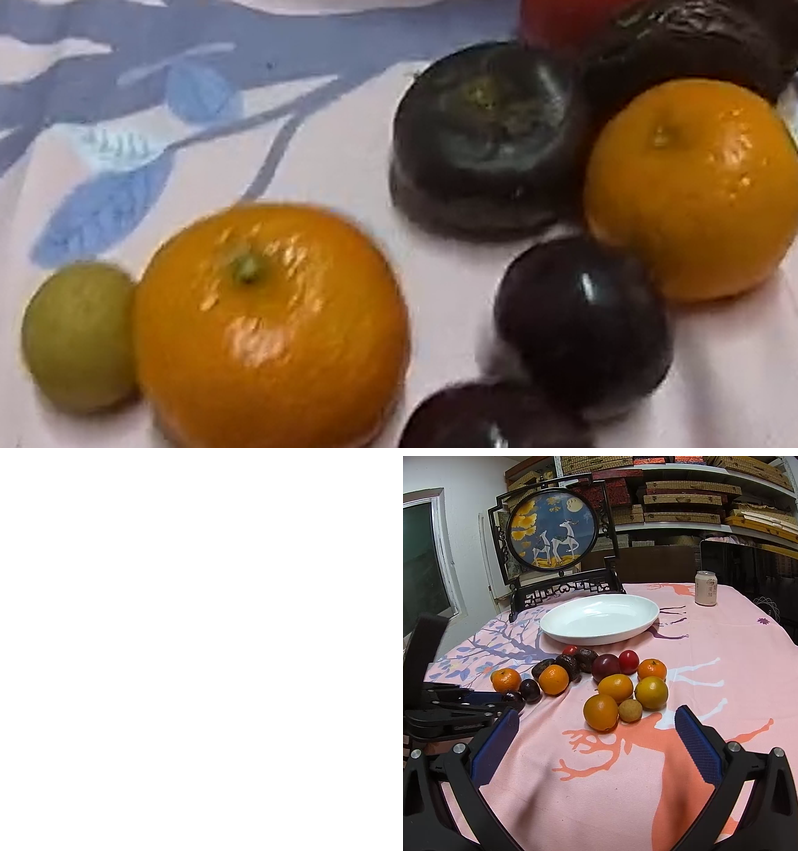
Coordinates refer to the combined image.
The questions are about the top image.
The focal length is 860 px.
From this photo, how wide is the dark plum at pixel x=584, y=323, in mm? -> 26 mm
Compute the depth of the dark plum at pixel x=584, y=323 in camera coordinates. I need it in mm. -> 130 mm
